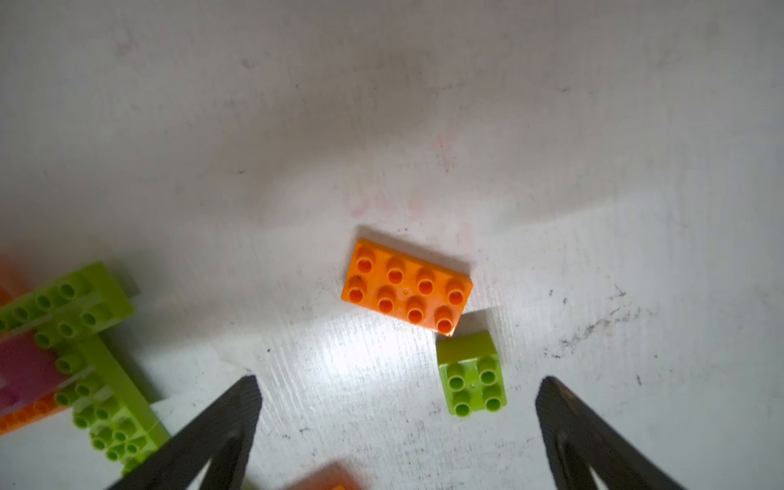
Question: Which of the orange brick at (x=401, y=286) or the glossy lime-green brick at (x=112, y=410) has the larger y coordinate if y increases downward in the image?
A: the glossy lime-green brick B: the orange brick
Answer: A: the glossy lime-green brick

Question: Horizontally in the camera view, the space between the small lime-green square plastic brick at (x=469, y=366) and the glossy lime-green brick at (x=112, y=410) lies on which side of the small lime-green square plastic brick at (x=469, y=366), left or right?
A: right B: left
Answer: B: left

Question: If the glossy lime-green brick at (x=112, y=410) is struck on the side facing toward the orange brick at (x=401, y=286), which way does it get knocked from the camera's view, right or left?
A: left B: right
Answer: A: left

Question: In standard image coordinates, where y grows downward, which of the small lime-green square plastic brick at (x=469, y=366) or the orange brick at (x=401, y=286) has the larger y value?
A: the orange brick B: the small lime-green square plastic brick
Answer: B: the small lime-green square plastic brick

